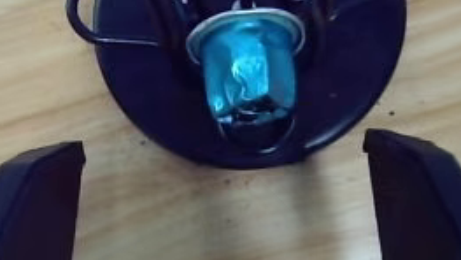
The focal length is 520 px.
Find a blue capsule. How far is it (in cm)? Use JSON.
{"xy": [246, 78], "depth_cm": 14.6}
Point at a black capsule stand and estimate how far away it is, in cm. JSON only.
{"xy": [165, 104], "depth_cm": 18.3}
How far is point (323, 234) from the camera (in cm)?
17.6
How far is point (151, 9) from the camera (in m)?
0.136
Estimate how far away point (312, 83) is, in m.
0.178
